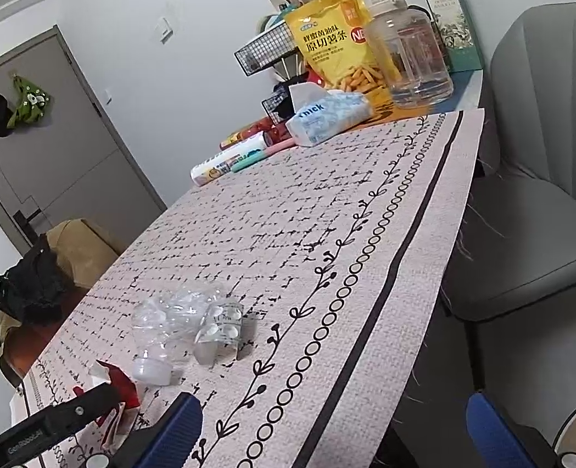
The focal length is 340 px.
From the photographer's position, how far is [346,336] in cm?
19.4

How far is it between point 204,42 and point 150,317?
1273 millimetres

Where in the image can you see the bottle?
(156, 357)

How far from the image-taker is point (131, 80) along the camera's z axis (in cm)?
152.5

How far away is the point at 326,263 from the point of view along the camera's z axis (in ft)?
0.874

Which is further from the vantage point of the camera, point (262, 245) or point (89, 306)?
point (89, 306)

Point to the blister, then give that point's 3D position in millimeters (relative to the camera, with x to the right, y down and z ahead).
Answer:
[223,329], at (-45, 64, 221)

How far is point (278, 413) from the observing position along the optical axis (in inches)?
6.64

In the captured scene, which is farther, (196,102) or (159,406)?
(196,102)

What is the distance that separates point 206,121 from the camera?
147.0 cm

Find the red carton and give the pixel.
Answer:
(121,382)

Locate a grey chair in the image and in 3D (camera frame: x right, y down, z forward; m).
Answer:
[541,167], at (0.638, -0.206, 0.683)

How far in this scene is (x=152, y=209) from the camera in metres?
2.081

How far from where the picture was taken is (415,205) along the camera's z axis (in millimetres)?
279

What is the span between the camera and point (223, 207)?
545mm

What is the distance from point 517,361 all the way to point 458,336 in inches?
8.56

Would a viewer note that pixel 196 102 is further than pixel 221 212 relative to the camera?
Yes

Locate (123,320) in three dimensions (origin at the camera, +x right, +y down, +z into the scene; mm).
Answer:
(-218, 102, 394)

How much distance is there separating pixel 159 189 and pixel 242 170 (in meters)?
1.521

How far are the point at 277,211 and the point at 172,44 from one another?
128.2 cm

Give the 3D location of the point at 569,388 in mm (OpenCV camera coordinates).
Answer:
(747, 380, 591)
